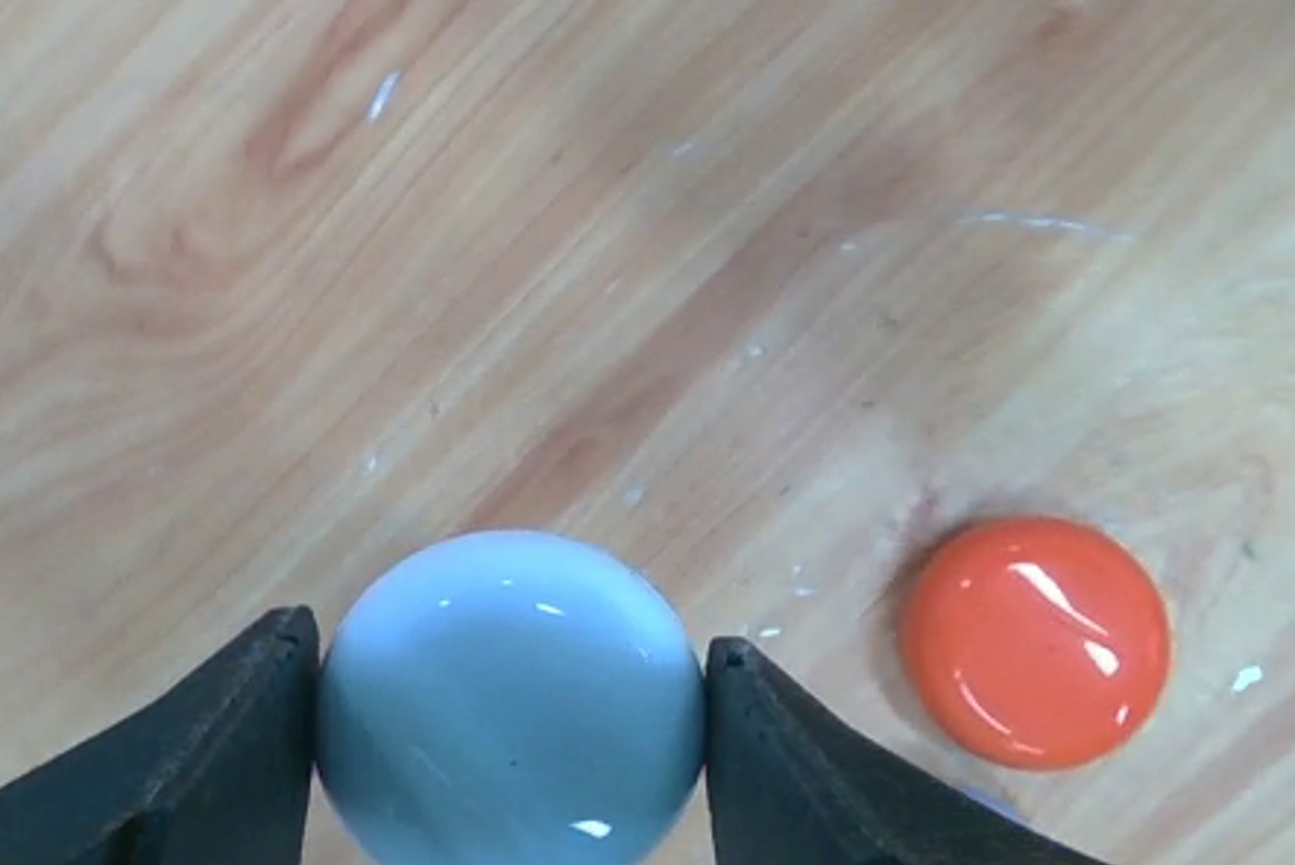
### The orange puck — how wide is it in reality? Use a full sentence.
A gripper closing on the orange puck needs an opening of about 4.9 cm.

